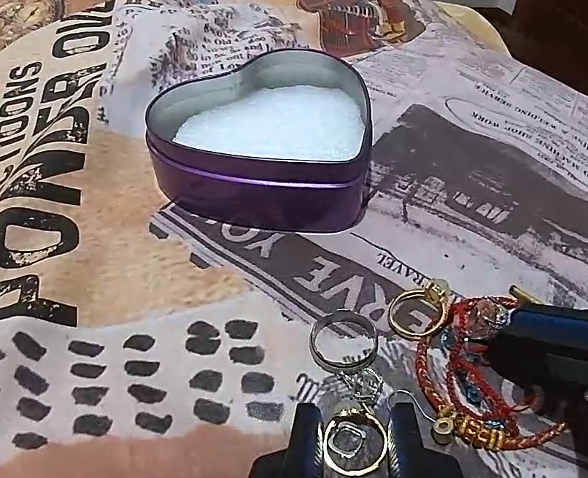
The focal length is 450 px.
estimated depth of the blanket at pixel column 51, row 243 = 16.3 cm
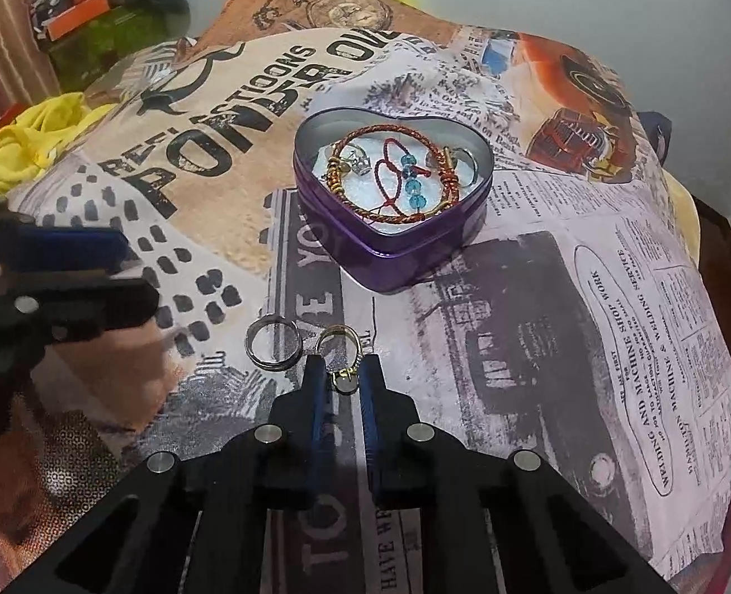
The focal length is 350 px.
estimated depth of the purple heart-shaped tin at pixel column 392, row 248 = 12.8 cm
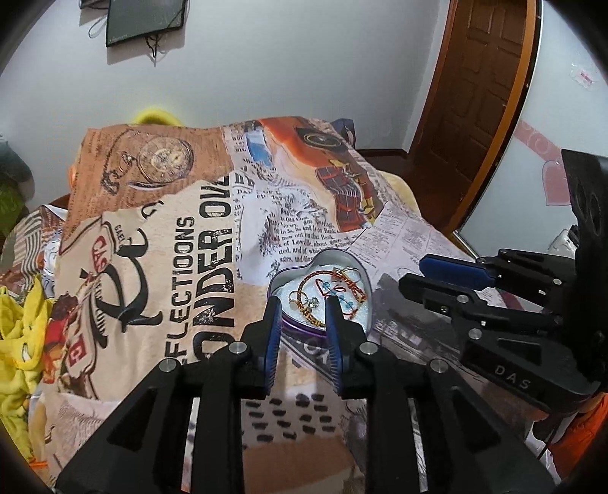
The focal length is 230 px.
estimated depth of the point at column 312, row 265 = 23.6 cm
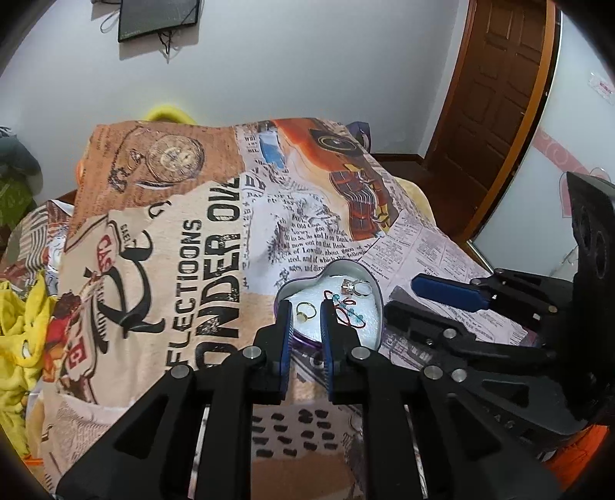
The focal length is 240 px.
estimated depth of the purple heart-shaped tin at pixel column 379, row 296 = 21.4 cm
